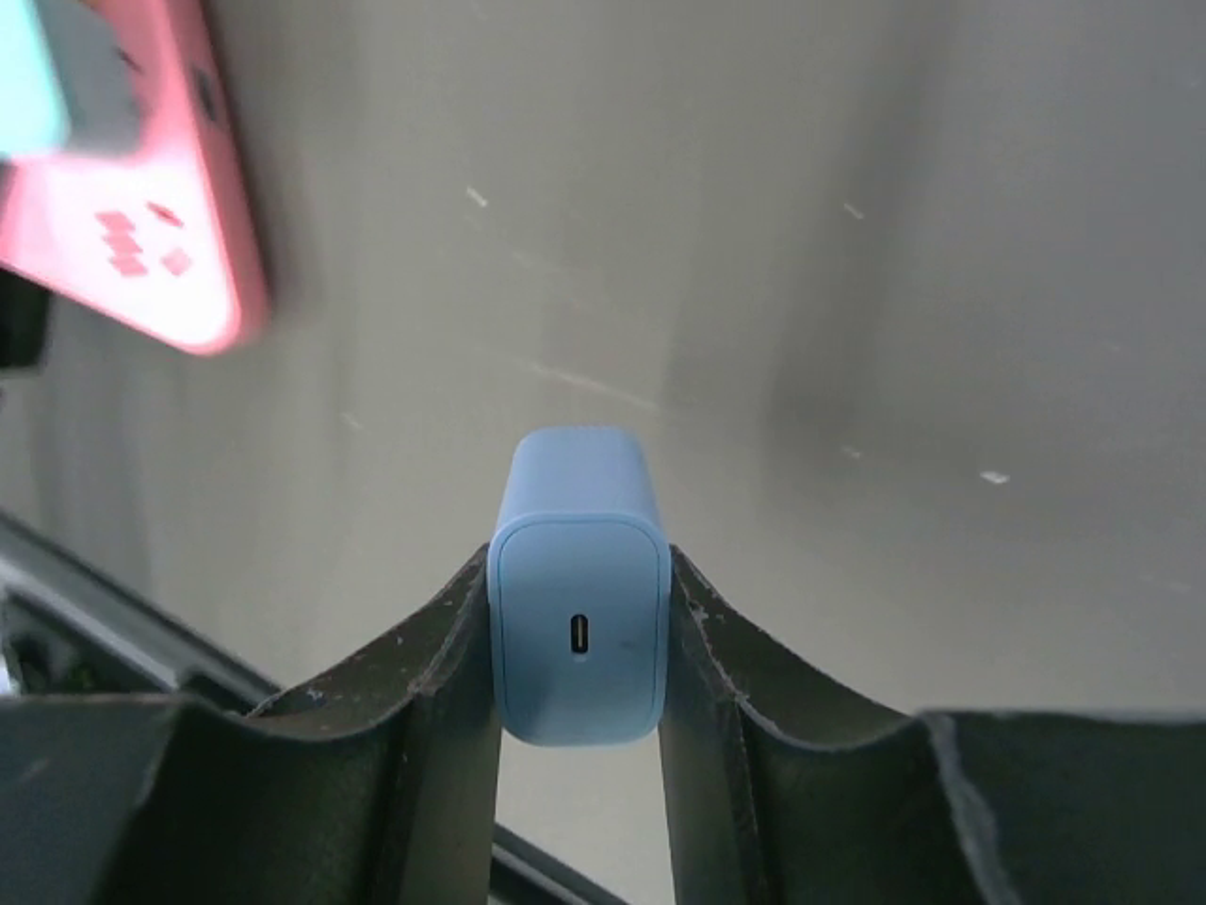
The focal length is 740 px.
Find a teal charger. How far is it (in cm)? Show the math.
Pixel: (579, 551)
Endpoints: (488, 587), (669, 587)
Size in the image = 669 - 488 = 181 px
Real size ≈ 2.8 cm
Distance from the camera = focal length × real size / size in the image = 740 × 2.8 / 181 = 11.4 cm
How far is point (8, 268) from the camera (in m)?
0.235
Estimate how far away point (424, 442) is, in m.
0.242
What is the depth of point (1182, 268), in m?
0.139
